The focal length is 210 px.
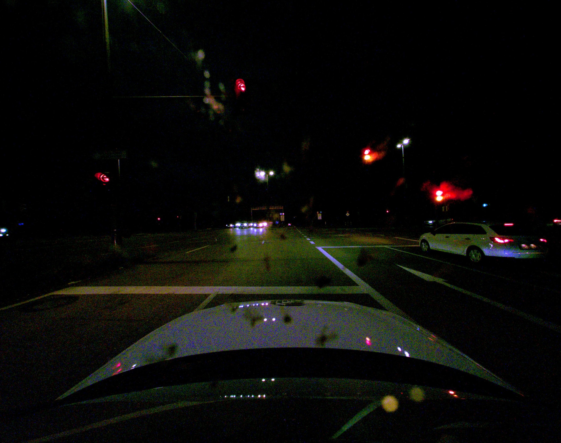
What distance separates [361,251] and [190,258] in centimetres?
770

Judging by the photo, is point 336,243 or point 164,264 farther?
point 336,243

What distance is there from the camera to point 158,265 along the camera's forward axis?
7.65 m

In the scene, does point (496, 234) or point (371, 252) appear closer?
point (496, 234)

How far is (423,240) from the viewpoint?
9.63m

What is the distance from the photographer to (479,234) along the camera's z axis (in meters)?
6.93

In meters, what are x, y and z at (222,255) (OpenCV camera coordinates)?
(-2.85, 1.60, 9.72)

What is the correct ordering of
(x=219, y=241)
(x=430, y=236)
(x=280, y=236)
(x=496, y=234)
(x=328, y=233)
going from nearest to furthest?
(x=496, y=234), (x=430, y=236), (x=219, y=241), (x=280, y=236), (x=328, y=233)

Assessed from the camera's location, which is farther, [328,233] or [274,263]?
[328,233]

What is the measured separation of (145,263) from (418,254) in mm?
11074

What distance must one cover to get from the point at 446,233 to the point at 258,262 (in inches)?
293

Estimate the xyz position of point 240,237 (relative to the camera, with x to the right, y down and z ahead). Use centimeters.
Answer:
(-427, 168, 2050)

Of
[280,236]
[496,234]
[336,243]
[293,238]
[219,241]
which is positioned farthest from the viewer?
[280,236]

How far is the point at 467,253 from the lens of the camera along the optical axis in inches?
289

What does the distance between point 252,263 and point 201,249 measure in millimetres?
5260

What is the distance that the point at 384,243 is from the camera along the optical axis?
13.3m

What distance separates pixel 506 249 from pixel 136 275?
1100cm

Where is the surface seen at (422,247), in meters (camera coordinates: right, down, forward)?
(6.30, 1.23, 9.60)

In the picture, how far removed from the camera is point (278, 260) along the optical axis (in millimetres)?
8115

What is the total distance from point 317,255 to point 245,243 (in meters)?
7.27

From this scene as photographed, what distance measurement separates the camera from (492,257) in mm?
6505

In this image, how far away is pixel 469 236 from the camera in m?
7.19

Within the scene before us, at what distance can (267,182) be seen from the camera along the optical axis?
1674 inches
